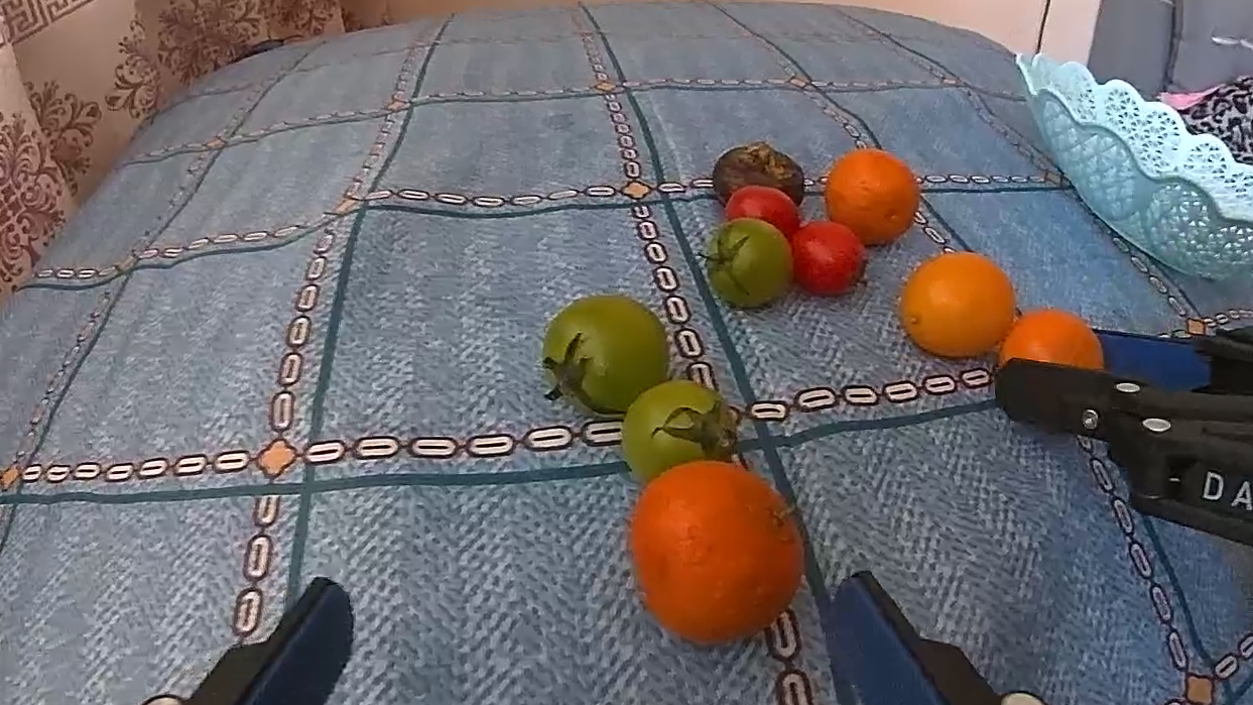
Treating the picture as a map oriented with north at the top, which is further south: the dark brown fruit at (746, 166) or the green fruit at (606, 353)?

the green fruit

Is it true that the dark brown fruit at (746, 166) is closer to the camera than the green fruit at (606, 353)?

no

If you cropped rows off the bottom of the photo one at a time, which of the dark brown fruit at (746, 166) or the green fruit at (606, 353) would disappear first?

the green fruit

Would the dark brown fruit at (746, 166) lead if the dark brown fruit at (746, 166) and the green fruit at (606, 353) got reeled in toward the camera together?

no

